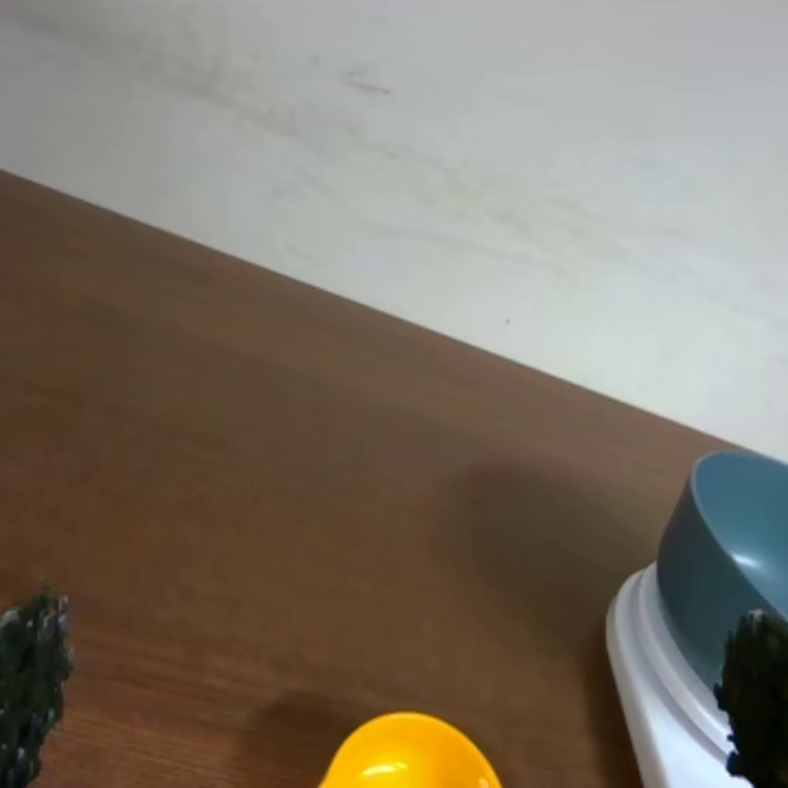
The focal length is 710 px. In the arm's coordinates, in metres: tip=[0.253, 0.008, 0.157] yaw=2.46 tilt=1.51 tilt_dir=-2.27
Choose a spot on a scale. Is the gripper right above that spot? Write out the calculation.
Scale: pixel (649, 668)
Spot straight below the gripper: below the image
Gap right in the image ≈ 0.175 m
Gap up in the image ≈ 0.159 m
Image right, in the arm's axes = (cos(yaw), sin(yaw)) = (cos(2.46), sin(2.46)) = (-0.777, 0.630)
Image up, in the arm's axes = (-sin(yaw), cos(yaw)) = (-0.630, -0.777)
Move = gap right · image right + gap up · image up = 0.175 · (-0.777, 0.630) + 0.159 · (-0.630, -0.777) = (-0.236, -0.013) m
Target = tip + move = (0.253, 0.008) + (-0.236, -0.013) = (0.017, -0.005) m
Length of the move = √((-0.236)² + (-0.013)²) = 0.236 m
Lined up (within 0.02 m)? 0.236 ≥ 0.02, so no
